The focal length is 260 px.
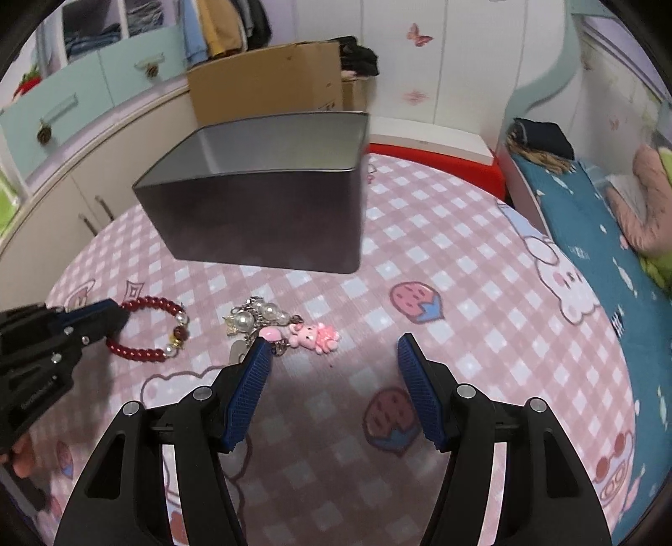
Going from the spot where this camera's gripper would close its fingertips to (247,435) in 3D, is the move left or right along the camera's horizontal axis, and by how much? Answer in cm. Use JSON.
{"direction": "left", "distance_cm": 4.1}

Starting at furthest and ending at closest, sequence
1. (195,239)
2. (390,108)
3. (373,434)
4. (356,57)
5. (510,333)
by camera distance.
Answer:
(390,108) → (356,57) → (195,239) → (510,333) → (373,434)

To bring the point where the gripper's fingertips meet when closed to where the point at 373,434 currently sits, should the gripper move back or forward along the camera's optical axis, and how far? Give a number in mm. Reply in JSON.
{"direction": "back", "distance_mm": 29}

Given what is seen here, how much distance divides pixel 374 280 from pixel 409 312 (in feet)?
0.09

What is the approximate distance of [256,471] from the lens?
9.1cm

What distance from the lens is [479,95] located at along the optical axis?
0.91 metres

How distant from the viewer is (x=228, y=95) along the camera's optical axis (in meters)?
0.62

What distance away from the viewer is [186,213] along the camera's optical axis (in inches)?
5.26

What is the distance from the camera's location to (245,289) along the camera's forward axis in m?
0.15

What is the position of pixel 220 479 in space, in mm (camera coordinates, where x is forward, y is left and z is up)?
(45, 27, -49)

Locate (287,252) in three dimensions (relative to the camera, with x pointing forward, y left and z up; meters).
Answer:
(0.149, 0.026, 0.016)

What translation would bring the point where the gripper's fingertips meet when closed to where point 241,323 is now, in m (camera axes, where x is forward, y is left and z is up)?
(0.004, 0.050, 0.013)

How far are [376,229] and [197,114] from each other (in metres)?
0.92

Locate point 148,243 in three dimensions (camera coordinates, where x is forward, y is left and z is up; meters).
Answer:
(0.191, 0.166, 0.033)

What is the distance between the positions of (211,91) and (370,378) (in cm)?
91.8

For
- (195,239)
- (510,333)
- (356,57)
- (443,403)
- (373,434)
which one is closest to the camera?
(443,403)

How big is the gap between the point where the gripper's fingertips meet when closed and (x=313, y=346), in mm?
11

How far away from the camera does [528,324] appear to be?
124 millimetres

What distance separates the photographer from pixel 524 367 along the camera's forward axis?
109mm

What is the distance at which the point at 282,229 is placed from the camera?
0.13 metres

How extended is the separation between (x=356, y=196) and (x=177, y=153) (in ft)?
0.49

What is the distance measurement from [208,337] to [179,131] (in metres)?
0.90

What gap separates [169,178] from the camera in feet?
0.51

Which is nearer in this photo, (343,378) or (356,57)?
(343,378)

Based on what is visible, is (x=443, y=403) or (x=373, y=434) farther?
(x=373, y=434)

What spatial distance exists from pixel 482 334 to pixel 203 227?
173mm

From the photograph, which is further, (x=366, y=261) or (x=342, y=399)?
(x=366, y=261)
